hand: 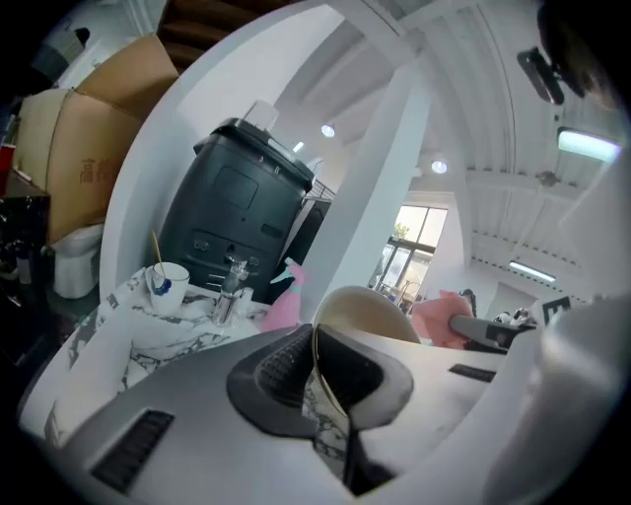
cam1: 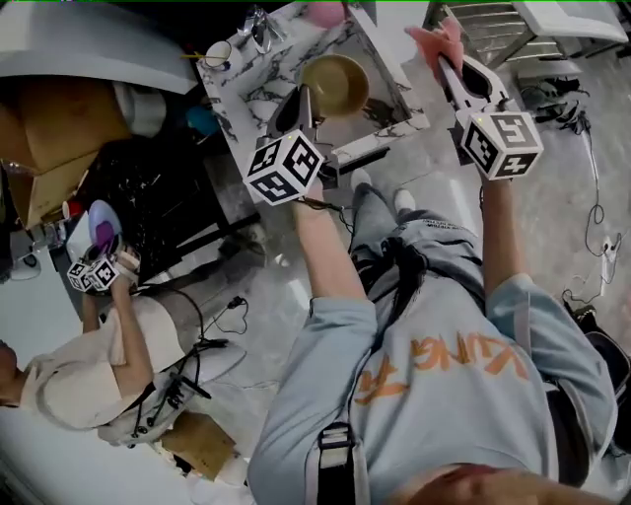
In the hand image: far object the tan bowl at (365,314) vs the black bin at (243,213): The black bin.
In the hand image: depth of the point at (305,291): 61.8 cm.
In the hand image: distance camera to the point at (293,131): 466.1 cm.
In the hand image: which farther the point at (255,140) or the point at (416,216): The point at (416,216).
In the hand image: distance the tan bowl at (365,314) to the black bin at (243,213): 58.1 cm.
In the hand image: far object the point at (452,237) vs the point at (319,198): The point at (452,237).
